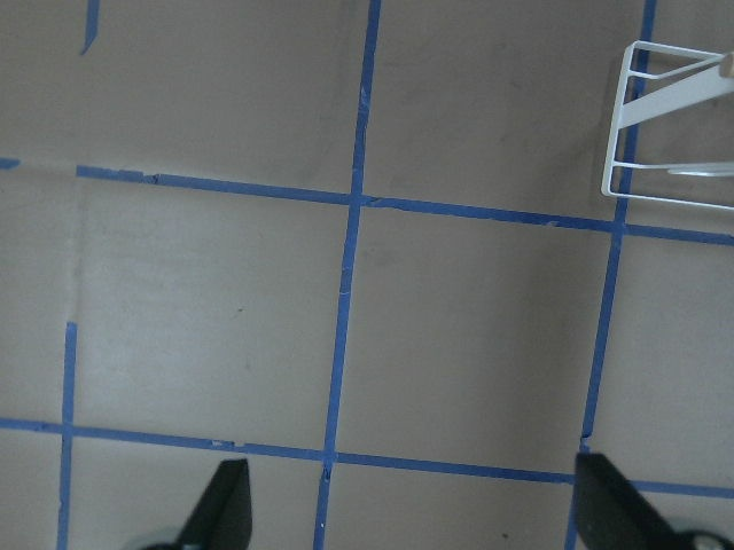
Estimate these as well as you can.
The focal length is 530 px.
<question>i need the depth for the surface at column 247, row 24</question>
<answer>~46.4 centimeters</answer>
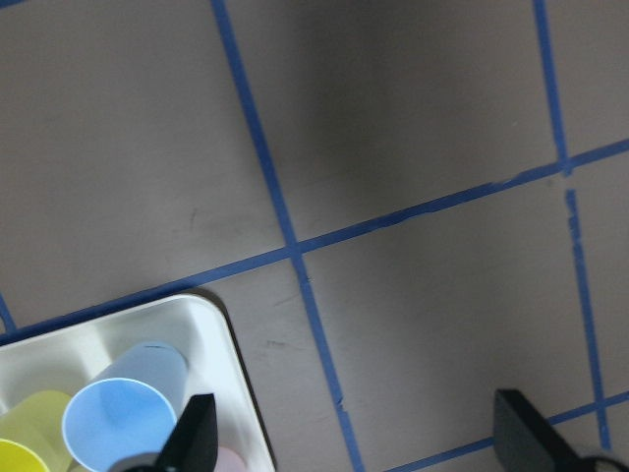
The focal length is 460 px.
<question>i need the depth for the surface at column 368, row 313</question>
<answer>~41.8 centimeters</answer>
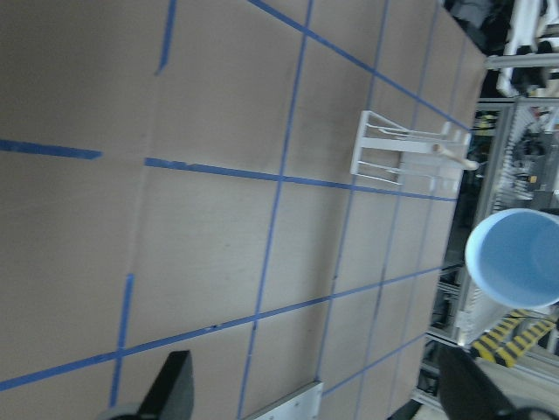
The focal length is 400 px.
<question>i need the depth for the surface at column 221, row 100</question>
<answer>~55.0 centimeters</answer>
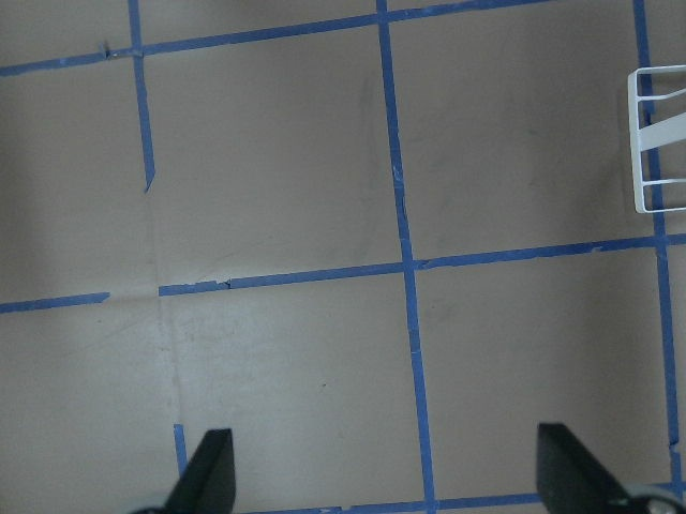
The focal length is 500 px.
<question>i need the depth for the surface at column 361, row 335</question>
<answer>~49.2 centimeters</answer>
